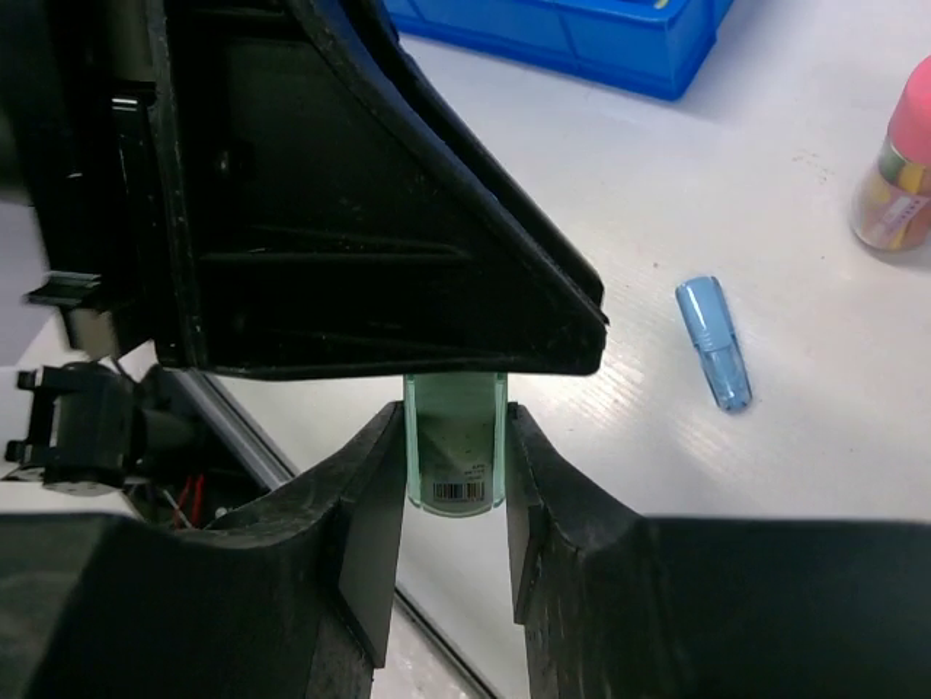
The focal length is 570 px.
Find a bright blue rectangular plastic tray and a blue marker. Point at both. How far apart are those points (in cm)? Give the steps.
Bright blue rectangular plastic tray: at (645, 47), depth ≈ 37.3 cm
Blue marker: at (700, 297), depth ≈ 35.1 cm
Gap in the image plane ≈ 16.9 cm
Depth gap = 37.3 - 35.1 = 2.2 cm
Distance = √(gap in the image plane² + depth gap²) = √(16.9² + 2.2²) = 17.0 cm
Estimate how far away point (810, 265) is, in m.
0.343
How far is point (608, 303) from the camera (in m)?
0.389
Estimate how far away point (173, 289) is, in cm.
10.3
